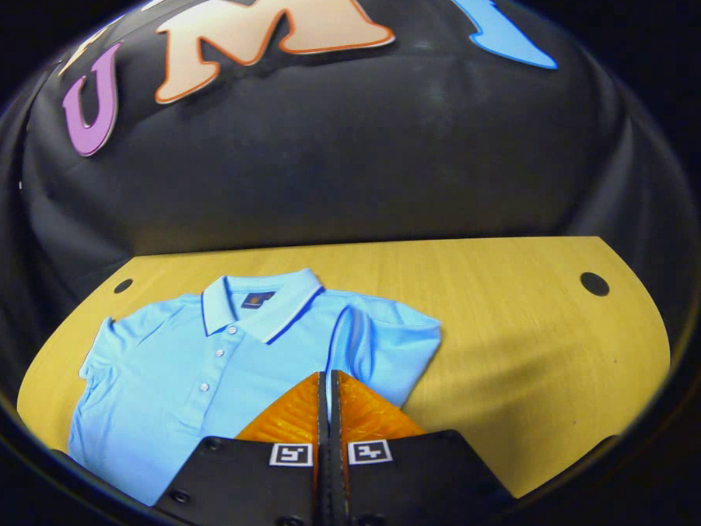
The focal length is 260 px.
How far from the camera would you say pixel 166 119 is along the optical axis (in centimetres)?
24.1

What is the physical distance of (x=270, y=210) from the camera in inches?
14.02

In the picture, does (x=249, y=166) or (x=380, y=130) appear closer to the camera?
(x=380, y=130)

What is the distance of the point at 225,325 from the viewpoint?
0.248 meters

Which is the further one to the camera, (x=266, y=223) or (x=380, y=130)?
(x=266, y=223)

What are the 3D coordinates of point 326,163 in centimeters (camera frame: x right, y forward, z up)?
(-3.0, 30.5, 15.0)

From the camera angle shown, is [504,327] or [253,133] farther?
[253,133]

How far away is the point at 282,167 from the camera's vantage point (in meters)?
0.310

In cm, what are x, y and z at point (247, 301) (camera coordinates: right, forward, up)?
(-12.6, 28.4, -5.4)

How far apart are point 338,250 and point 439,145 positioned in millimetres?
229

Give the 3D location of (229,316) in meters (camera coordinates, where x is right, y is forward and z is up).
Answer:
(-0.139, 0.259, -0.071)

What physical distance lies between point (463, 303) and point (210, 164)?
40.0 centimetres

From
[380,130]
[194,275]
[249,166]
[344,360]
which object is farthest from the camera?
[194,275]

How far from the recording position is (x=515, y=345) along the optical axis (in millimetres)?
191

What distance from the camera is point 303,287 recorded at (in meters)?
0.287

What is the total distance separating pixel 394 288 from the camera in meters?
0.289

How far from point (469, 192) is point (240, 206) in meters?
0.347

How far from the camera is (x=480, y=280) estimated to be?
27.9cm

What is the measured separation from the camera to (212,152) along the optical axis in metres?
0.290

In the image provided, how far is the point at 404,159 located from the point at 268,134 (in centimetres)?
18.4

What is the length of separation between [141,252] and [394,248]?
0.559 metres

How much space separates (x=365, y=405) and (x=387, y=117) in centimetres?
32.7

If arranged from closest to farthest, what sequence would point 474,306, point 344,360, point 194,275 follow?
point 344,360
point 474,306
point 194,275
